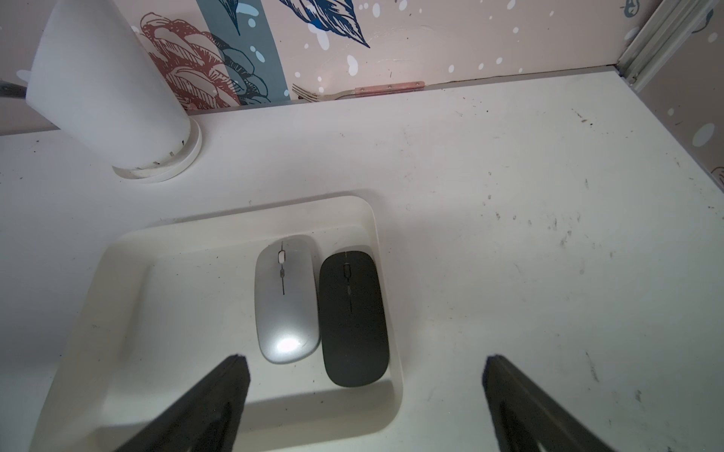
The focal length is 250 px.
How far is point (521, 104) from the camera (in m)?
0.378
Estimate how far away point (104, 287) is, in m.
0.241
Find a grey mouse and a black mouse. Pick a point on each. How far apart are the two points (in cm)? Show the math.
Grey mouse: at (285, 289), depth ~ 23.4 cm
Black mouse: at (353, 327), depth ~ 22.1 cm
Difference in the image plane ~ 6.9 cm
Depth difference = 23.4 - 22.1 = 1.3 cm
Straight-line distance = sqrt(difference in the image plane**2 + depth difference**2) = sqrt(6.9**2 + 1.3**2) = 7.0 cm
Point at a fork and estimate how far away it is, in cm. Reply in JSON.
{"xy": [393, 90], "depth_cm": 43.5}
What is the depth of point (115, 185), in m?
0.341
